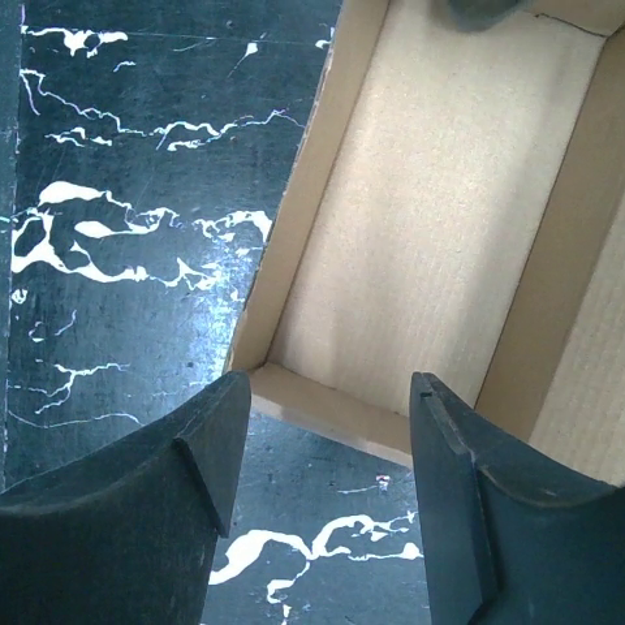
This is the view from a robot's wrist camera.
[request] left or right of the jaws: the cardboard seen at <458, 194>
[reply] From what I can see, right.
